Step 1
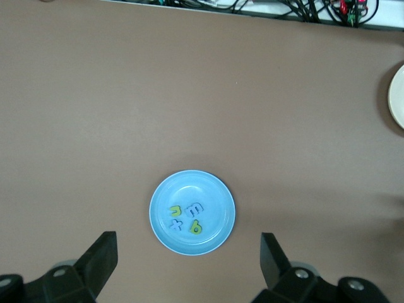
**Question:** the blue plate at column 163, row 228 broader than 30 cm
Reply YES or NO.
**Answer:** NO

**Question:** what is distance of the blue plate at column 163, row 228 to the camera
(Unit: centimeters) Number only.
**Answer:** 58.4

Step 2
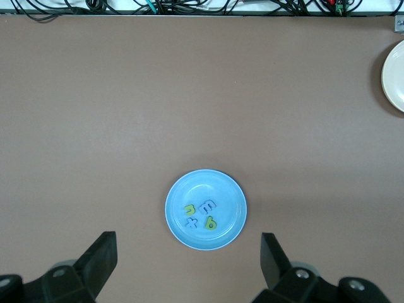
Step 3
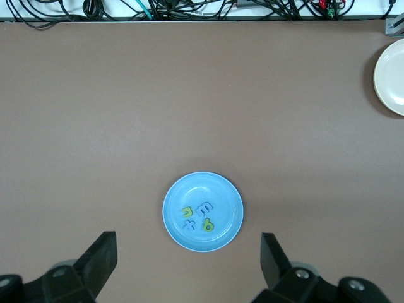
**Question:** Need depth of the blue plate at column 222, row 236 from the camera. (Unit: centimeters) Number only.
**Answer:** 61.6

